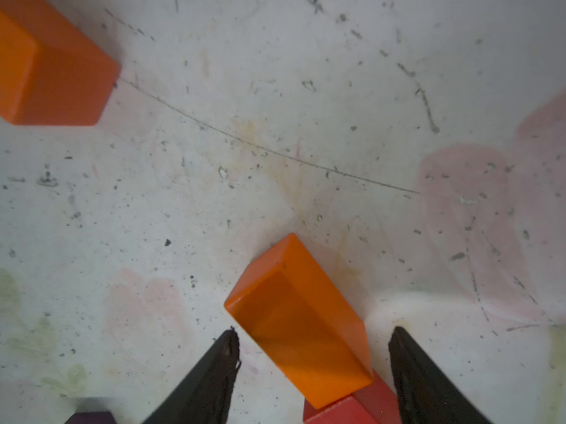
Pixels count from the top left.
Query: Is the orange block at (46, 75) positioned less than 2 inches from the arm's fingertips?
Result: No
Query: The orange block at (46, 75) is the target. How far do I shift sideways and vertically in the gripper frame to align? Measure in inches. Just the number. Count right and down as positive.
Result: (-3.4, -3.5)
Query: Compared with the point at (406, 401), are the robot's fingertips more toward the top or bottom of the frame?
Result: Top
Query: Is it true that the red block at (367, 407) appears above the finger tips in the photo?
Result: No
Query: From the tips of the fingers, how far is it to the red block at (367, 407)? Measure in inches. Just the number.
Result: 1.6
